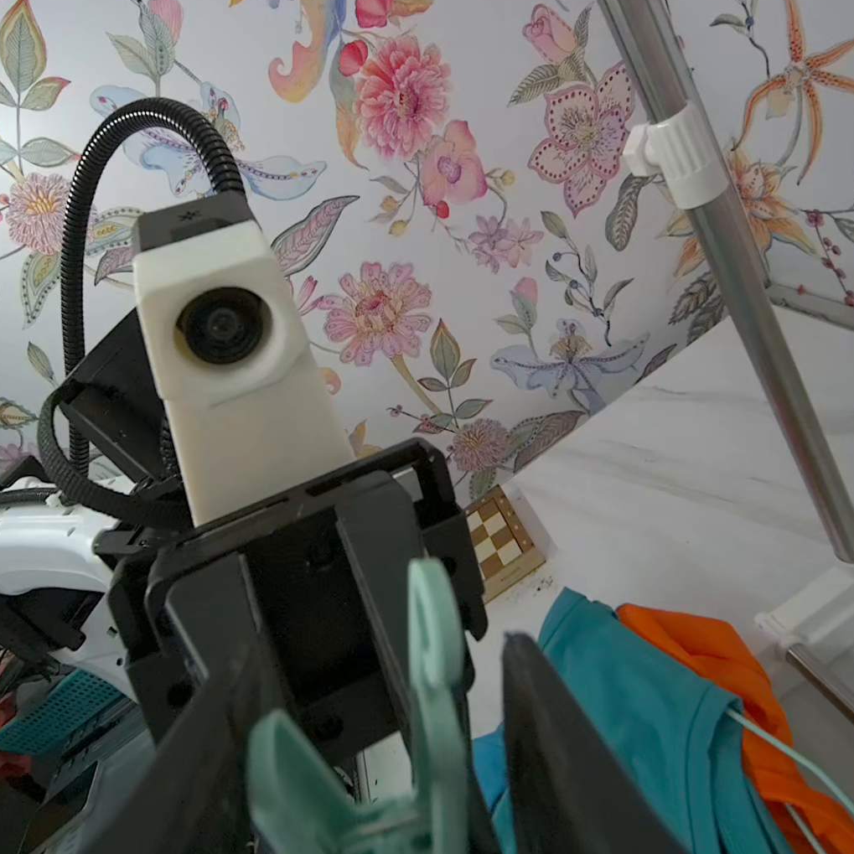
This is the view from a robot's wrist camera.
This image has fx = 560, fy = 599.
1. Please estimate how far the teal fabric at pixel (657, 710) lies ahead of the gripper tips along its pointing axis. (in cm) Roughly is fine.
Estimated 17 centimeters.
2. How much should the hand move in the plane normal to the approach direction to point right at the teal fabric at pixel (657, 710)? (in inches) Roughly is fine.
You'd move 7 inches to the right and 10 inches down.
